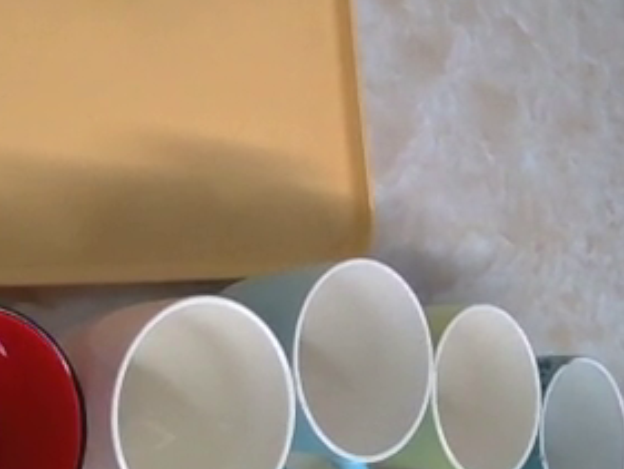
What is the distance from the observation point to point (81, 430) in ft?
0.977

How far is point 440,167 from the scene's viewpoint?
0.588 meters

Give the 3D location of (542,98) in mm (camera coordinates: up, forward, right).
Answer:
(105, 681, 176)

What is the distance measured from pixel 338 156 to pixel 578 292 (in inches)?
10.23

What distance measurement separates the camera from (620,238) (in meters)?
0.732

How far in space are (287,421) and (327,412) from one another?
7.1cm

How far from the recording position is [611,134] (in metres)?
0.746

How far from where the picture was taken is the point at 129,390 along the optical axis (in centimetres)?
39.8

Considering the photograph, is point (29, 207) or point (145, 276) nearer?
point (29, 207)

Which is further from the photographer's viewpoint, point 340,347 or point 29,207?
point 340,347

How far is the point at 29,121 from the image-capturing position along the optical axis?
38.7cm

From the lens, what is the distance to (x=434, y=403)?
1.307 feet

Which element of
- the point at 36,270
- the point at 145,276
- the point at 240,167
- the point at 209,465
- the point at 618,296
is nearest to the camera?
the point at 209,465

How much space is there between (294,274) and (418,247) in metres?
0.197

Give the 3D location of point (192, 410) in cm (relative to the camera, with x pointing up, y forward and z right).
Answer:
(-7.4, 37.7, -5.2)

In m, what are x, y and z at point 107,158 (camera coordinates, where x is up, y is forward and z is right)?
(0.036, 0.413, -0.098)

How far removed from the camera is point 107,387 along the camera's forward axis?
297 mm

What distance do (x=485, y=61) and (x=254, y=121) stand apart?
233 mm

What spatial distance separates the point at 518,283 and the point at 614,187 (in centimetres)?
16.2

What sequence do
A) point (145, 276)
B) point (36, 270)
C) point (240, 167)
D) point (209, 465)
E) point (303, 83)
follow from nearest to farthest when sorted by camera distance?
point (209, 465) < point (36, 270) < point (145, 276) < point (240, 167) < point (303, 83)

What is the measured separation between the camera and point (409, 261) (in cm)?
55.6

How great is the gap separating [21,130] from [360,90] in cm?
21.9
